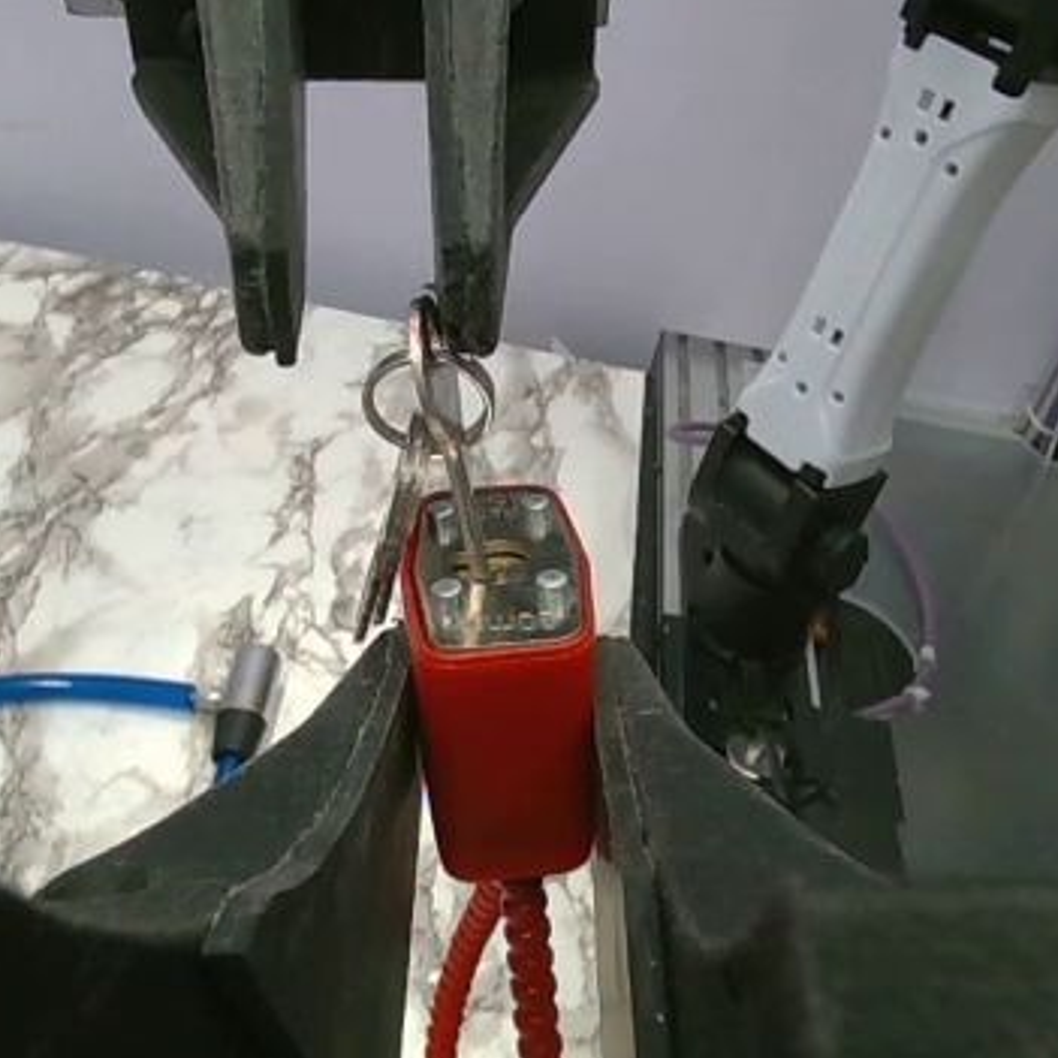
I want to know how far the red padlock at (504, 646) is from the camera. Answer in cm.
11.3cm, roughly.
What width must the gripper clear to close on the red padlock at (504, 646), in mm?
Approximately 17mm.
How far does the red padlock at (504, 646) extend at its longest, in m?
around 0.042m
